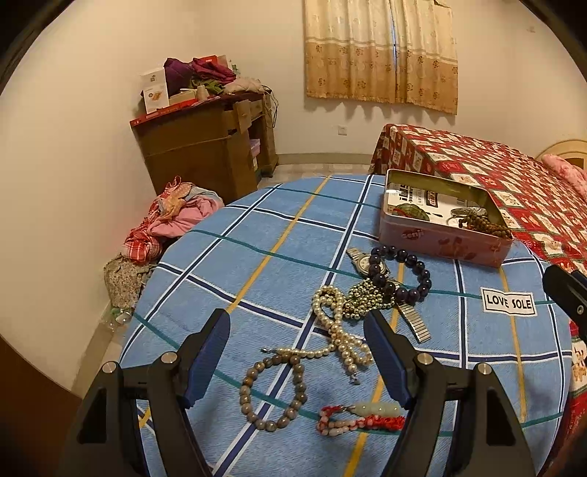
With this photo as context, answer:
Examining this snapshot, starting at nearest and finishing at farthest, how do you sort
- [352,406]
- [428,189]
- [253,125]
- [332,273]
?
[352,406]
[332,273]
[428,189]
[253,125]

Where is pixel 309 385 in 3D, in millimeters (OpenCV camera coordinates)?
(11, 106, 159)

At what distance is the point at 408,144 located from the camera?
2.641ft

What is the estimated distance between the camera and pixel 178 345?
181mm

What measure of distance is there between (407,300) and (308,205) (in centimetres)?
21.5

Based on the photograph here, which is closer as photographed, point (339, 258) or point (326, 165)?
point (339, 258)

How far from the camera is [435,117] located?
1.63m

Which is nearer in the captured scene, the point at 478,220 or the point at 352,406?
the point at 352,406

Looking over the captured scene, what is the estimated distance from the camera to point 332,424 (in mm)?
130

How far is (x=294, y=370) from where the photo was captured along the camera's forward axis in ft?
0.55

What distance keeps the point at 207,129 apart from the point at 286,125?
48.22 inches

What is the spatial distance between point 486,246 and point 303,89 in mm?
2090

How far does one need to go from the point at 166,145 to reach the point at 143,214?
42.3cm

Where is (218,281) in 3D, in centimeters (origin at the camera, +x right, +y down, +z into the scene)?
(-8.8, 3.2, 24.5)

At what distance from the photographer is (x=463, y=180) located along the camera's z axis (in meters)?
0.47

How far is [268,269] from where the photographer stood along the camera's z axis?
0.853ft

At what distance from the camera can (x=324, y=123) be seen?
1.88 meters

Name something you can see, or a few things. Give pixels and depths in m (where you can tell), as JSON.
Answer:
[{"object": "open pink tin", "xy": [444, 244], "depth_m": 0.241}, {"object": "pearl necklace", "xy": [335, 332]}, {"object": "pale pendant", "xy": [376, 409], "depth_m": 0.134}, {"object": "grey-brown bead bracelet", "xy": [273, 388]}, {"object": "blue checked cloth", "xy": [257, 250], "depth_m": 0.284}, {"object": "wristwatch", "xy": [364, 264], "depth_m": 0.252}]
